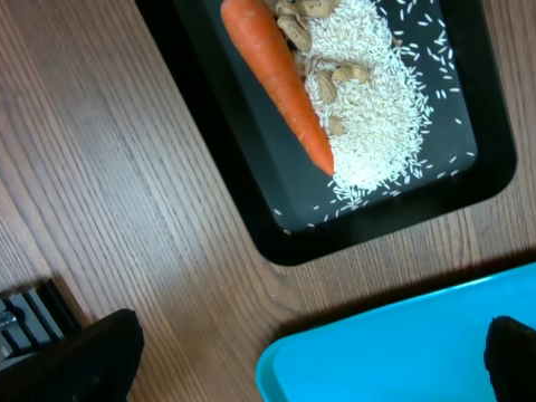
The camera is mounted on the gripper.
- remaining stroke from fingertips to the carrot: 0.177 m.
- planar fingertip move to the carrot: Left: 0.040 m, up: 0.073 m.
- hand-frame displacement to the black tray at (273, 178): Left: 0.033 m, down: 0.036 m, forward: 0.192 m.
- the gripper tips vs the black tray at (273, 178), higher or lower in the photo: Lower.
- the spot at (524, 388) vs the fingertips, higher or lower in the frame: Lower.
